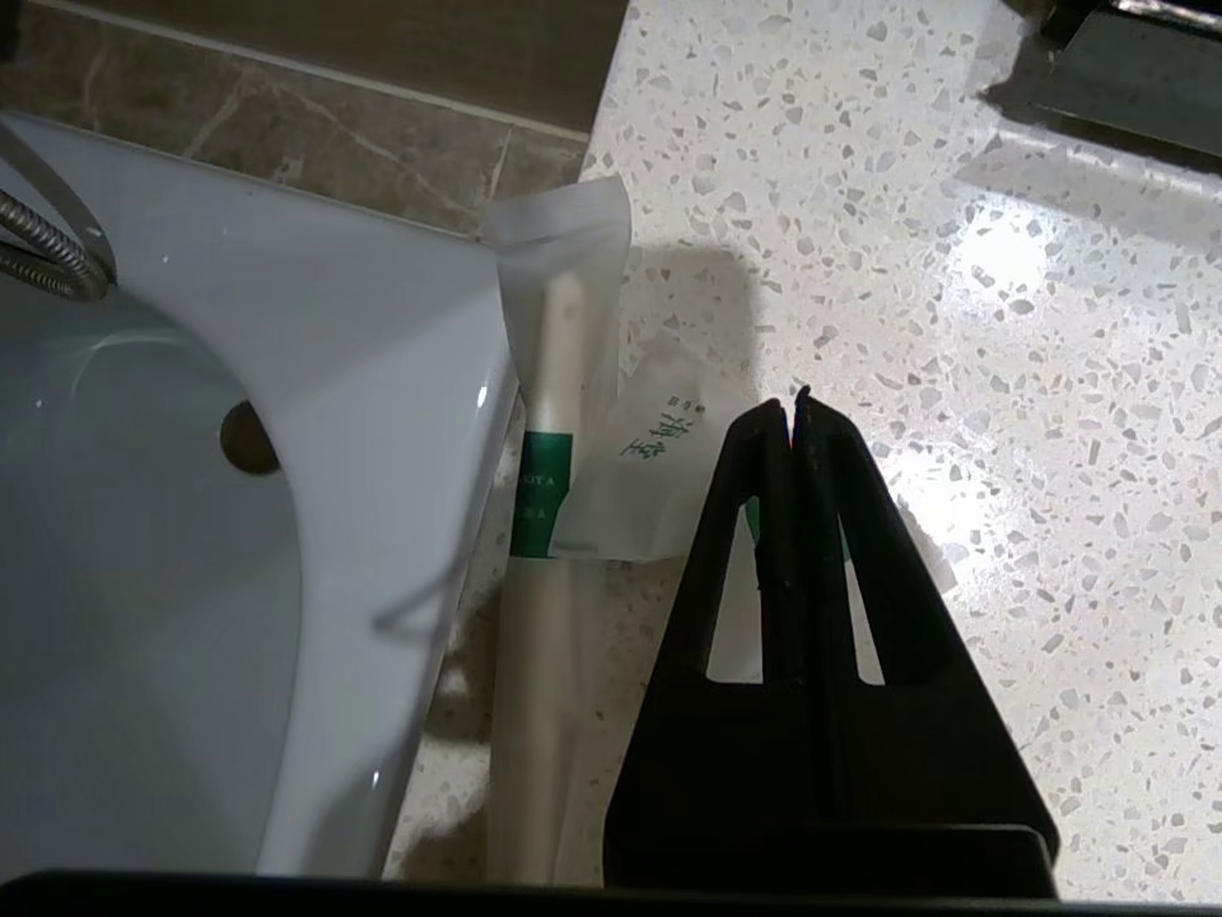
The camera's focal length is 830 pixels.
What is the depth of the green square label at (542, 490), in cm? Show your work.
Real size ≈ 2.8 cm
Edge pixels: (535, 557), (549, 432)
Apparent size = √((549 − 535)² + (557 − 432)²) = 126 px
Distance from the camera = focal length × real size ÷ apparent size = 830 × 2.8 ÷ 126 = 18.4 cm
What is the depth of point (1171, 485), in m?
0.20
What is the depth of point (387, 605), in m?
0.46
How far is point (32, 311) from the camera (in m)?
0.79
